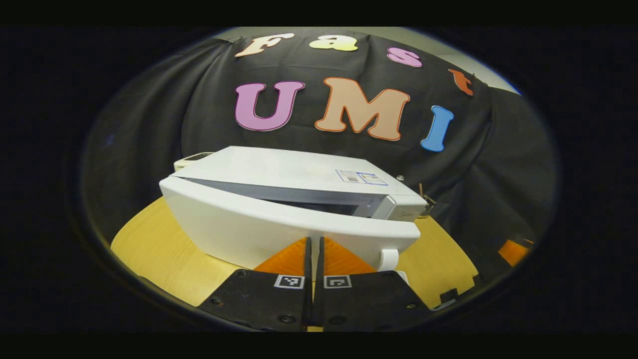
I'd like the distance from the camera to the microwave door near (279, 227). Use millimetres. 134 mm
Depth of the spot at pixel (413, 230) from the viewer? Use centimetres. 14.4 cm
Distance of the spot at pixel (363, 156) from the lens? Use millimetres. 614 mm
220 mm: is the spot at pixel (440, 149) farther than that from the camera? yep
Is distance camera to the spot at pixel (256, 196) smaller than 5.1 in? nope
